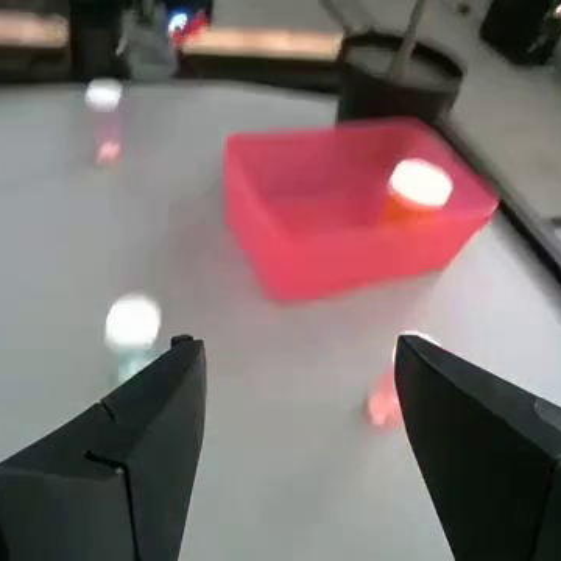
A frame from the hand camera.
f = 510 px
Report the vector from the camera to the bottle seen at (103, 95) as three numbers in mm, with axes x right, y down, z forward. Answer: (-133, -147, 411)
